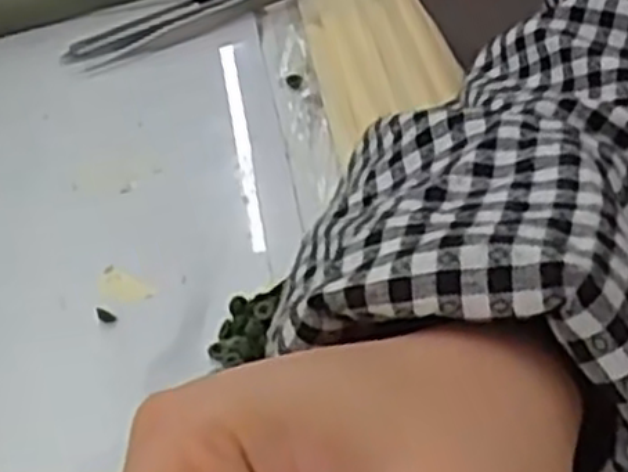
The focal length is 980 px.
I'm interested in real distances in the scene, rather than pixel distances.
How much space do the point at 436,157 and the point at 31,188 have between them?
20.6 centimetres

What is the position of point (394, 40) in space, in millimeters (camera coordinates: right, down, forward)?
(35, -85, 440)

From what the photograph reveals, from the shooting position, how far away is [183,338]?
0.340 metres

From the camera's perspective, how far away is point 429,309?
0.191m

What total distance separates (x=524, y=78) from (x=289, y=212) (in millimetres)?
101

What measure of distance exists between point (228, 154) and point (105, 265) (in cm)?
7.8

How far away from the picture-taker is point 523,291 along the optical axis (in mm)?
184

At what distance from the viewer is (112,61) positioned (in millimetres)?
475

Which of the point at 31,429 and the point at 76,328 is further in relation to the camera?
the point at 76,328

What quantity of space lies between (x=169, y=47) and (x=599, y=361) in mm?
339

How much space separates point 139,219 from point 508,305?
0.746ft

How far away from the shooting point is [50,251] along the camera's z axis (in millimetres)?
371

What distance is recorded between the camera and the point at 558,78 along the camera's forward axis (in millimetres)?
322

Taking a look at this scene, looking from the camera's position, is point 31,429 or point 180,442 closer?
point 180,442

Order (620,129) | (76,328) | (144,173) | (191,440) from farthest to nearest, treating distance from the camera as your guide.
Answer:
(144,173) > (76,328) > (620,129) > (191,440)

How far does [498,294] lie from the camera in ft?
0.610

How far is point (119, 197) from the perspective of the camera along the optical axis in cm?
39.9

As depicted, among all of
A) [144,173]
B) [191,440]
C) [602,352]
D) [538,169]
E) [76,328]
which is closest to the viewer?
[191,440]

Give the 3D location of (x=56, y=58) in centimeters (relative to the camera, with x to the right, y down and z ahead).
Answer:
(-12.6, -8.6, 48.0)

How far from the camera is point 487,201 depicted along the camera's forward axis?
0.214m

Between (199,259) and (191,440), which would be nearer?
(191,440)

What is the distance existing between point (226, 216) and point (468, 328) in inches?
8.08

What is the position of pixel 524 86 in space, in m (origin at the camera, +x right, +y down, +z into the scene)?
(0.069, -0.049, 0.330)
